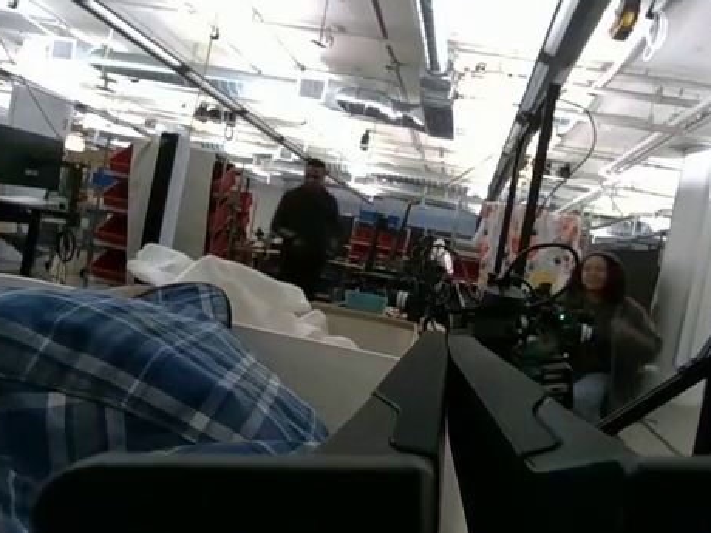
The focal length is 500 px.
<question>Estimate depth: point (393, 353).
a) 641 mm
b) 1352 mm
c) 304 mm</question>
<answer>a</answer>
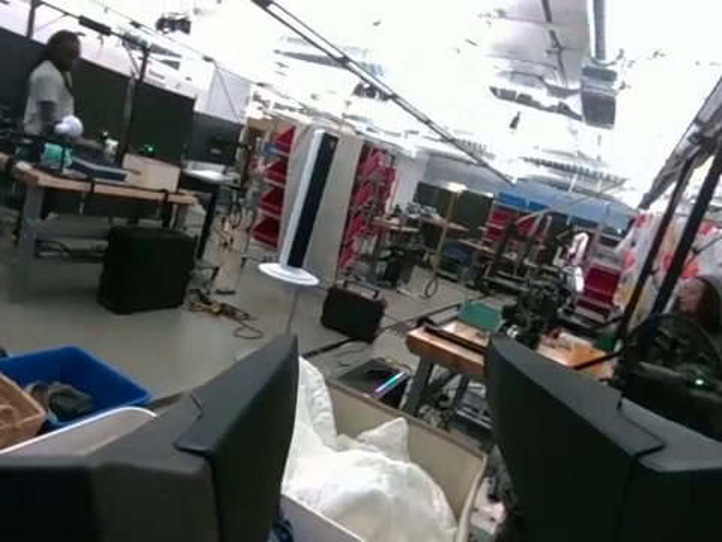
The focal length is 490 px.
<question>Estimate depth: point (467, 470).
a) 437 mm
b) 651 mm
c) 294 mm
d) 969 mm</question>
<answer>b</answer>
